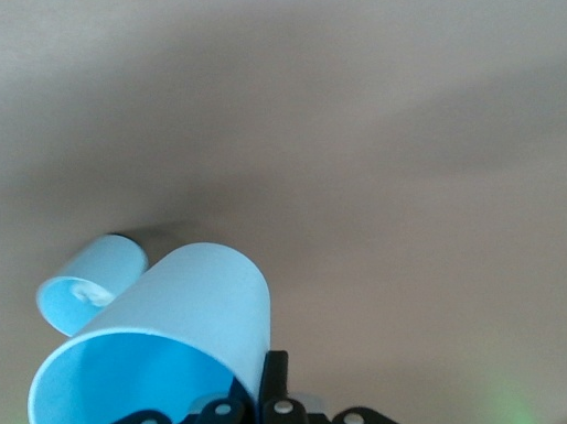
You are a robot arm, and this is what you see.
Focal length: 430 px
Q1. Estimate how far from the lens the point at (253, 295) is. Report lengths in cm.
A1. Roughly 17.3 centimetres.

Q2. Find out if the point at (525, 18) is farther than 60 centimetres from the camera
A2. No.

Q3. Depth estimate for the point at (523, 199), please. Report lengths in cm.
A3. Roughly 37.3 centimetres.

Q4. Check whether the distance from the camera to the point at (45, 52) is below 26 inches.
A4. Yes.

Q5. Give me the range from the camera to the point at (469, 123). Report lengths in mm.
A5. Roughly 344 millimetres.

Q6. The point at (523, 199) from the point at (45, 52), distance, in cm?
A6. Roughly 42.2 centimetres.

